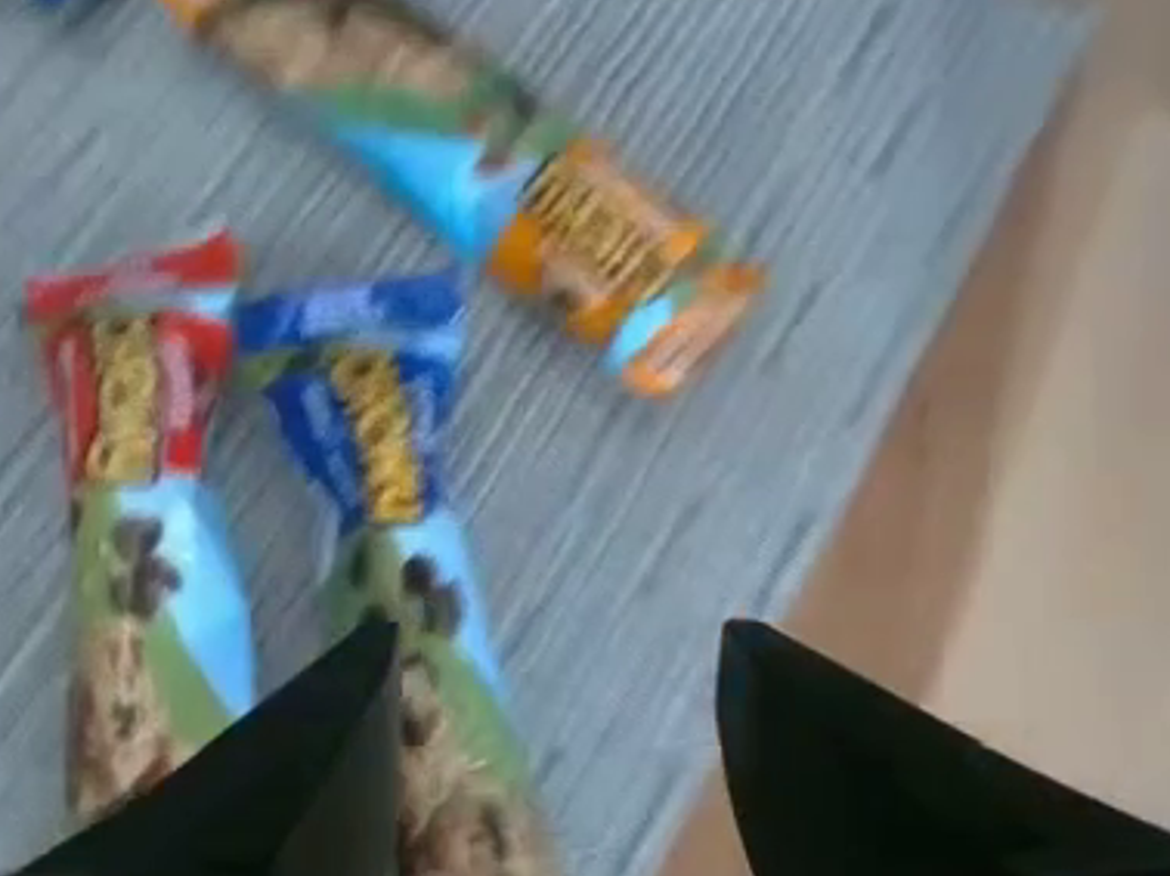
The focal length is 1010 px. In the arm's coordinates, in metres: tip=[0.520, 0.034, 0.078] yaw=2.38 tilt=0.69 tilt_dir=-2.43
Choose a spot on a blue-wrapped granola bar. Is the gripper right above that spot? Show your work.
Blue-wrapped granola bar: pixel (400, 598)
Spot straight below the gripper: (494, 722)
Error right in the image: about -0.016 m
Error up in the image: about 0.020 m
Image right, in the arm's axes = (cos(yaw), sin(yaw)) = (cos(2.38), sin(2.38)) = (-0.724, 0.690)
Image up, in the arm's axes = (-sin(yaw), cos(yaw)) = (-0.690, -0.724)
Move = error right * image right + error up * image up = -0.016 * (-0.724, 0.690) + 0.020 * (-0.690, -0.724) = (-0.002, -0.026) m
Target = tip + move = (0.520, 0.034) + (-0.002, -0.026) = (0.518, 0.008) m
Distance to move = sqrt((-0.002)^2 + (-0.026)^2) = 0.026 m
Lined up (within 0.02 m)? 0.026 >= 0.02, so no
